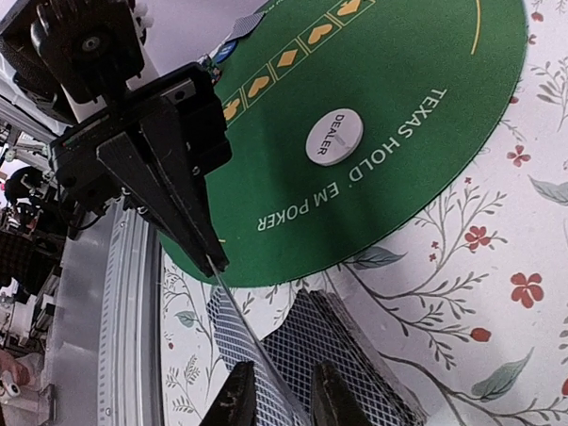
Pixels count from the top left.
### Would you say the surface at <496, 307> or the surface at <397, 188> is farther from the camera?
The surface at <397, 188>

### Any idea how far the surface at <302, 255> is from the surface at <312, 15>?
0.296 m

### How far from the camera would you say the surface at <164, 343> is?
0.268 m

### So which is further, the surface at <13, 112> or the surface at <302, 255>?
The surface at <13, 112>

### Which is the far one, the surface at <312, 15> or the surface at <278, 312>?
The surface at <312, 15>

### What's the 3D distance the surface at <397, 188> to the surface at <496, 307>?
0.086 m

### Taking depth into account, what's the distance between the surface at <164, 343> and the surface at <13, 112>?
0.702 m

